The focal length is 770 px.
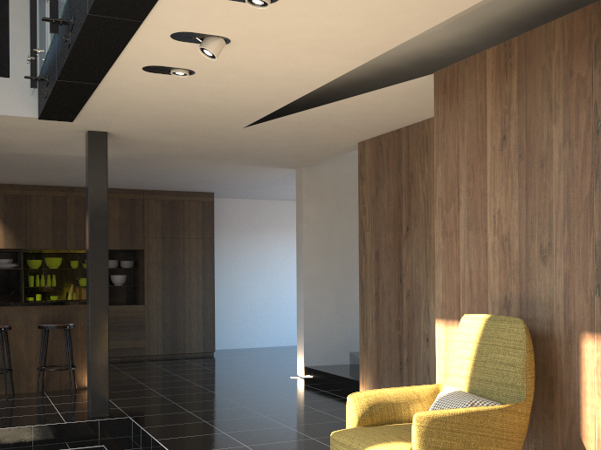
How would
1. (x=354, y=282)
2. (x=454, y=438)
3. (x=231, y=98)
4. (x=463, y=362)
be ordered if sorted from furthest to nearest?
(x=354, y=282), (x=231, y=98), (x=463, y=362), (x=454, y=438)

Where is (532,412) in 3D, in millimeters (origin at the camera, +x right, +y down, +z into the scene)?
(1298, 1048, 4209)

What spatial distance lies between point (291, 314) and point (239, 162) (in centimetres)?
538

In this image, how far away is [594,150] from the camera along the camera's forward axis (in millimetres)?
3844

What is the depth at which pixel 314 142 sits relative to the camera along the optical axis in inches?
318

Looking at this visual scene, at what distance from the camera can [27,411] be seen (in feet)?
25.4

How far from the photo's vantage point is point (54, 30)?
189 inches

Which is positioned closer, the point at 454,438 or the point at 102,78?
the point at 454,438

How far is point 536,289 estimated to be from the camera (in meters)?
4.21

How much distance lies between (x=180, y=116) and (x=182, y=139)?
44.7 inches

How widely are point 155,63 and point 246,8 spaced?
1246 millimetres

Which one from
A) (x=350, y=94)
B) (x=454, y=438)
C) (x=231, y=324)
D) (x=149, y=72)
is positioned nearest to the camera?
(x=454, y=438)

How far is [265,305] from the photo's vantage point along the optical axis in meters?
14.1

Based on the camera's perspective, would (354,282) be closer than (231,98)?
No

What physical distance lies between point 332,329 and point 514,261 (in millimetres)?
5689

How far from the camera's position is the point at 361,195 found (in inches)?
314

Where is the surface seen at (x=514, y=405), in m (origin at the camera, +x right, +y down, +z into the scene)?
(1.07, 0.91, 3.77)

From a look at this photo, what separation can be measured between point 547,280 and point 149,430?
12.9ft

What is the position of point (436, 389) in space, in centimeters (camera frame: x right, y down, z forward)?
(80, 96, 445)

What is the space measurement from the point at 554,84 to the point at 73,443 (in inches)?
206

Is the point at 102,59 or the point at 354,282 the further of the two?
the point at 354,282

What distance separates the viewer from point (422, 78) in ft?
17.8

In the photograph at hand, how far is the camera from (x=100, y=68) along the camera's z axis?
17.0 ft
